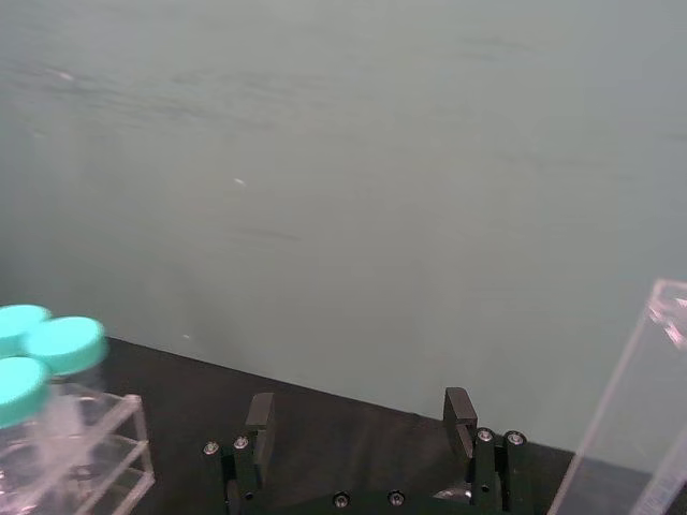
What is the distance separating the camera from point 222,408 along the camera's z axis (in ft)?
1.12

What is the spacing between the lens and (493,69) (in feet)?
1.76

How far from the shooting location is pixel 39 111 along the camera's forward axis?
2.427 ft

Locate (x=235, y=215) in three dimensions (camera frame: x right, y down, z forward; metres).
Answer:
(-0.183, -0.076, 0.730)

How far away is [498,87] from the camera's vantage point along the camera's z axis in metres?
0.54

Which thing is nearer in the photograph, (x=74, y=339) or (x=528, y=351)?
(x=74, y=339)

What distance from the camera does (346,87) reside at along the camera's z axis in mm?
595

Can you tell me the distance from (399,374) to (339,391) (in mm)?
135

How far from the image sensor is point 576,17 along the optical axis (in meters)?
0.49

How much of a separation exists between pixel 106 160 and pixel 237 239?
27.4cm

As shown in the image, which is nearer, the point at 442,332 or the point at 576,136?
the point at 576,136

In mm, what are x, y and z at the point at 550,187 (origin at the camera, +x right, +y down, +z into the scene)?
(285, -98, 576)

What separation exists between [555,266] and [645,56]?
11.17 inches

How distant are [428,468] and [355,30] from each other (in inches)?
20.72

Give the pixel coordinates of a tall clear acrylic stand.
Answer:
(644,407)

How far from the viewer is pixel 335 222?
688 mm

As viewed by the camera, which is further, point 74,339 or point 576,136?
point 576,136

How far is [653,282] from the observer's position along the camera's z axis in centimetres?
59.1
